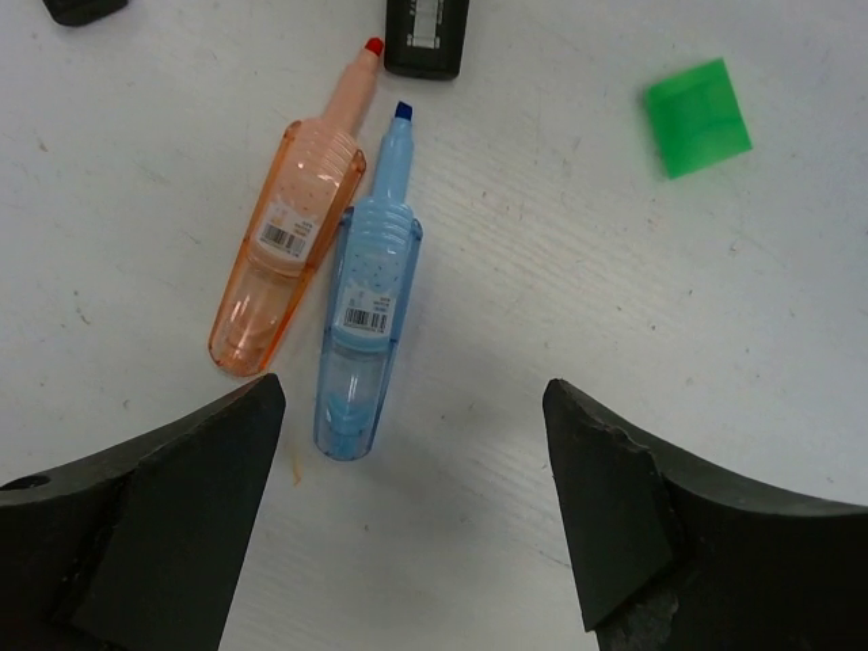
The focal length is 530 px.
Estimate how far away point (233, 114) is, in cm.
17.3
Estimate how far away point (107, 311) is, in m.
0.180
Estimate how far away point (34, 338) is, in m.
0.181
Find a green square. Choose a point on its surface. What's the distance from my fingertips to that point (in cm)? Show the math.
Where the fingertips would meet: pixel (411, 392), depth ≈ 14.9 cm
Green square: pixel (695, 114), depth ≈ 16.5 cm
Ahead = object depth − fingertip depth = 16.5 − 14.9 = 1.6 cm
Right of the fingertips ≈ 8.8 cm
Down from the fingertips ≈ -8.5 cm
Total distance = √(ahead² + right² + down²) = √(1.6² + 8.8² + (-8.5)²) = 12.3 cm
